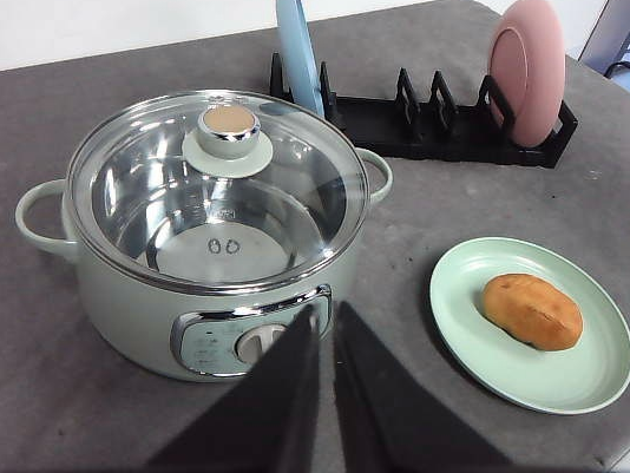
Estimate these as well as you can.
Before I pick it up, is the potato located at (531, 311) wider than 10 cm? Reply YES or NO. NO
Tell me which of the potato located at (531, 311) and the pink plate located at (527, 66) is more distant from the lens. the pink plate
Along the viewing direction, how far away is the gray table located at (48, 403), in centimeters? 42.5 cm
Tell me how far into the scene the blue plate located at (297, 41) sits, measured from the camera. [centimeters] 59.3 cm
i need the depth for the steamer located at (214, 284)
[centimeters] 36.2 cm
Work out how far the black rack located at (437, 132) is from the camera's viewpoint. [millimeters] 747 mm
